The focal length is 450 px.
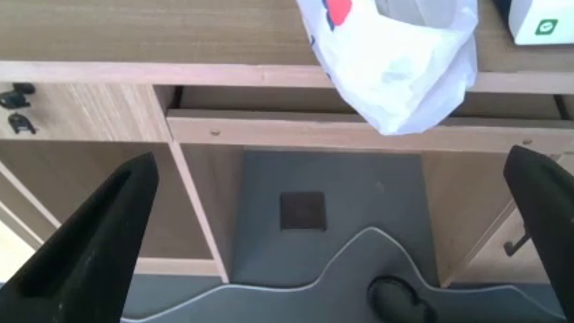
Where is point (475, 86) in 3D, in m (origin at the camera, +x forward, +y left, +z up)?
(0.453, -0.187, 0.074)

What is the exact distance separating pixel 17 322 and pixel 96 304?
0.054ft

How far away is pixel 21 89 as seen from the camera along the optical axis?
483 mm

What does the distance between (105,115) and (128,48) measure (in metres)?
0.107

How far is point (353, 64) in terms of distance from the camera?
0.355 metres

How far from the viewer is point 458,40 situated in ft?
1.205

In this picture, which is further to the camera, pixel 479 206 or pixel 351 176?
pixel 351 176

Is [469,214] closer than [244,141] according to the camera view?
No

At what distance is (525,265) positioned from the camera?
0.864 m

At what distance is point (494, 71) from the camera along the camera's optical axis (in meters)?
0.440

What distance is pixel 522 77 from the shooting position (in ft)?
1.452

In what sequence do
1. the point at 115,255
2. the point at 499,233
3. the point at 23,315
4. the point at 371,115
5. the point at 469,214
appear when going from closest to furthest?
the point at 23,315 < the point at 115,255 < the point at 371,115 < the point at 499,233 < the point at 469,214

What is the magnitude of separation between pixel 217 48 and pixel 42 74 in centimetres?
17.8

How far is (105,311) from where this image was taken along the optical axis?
3.70 inches

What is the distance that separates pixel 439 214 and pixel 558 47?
0.637 metres

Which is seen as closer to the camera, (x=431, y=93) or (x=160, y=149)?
(x=431, y=93)

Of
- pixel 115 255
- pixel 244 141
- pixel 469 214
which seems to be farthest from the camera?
pixel 469 214

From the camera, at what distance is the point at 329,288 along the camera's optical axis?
101.4 centimetres

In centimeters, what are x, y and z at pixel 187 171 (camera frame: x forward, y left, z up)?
(65.0, 14.4, -1.5)

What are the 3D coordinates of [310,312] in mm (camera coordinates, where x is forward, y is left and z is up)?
(983, -50, -337)

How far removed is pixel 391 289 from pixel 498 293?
24.2cm

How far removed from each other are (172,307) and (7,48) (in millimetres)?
698

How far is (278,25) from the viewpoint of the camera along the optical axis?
18.83 inches
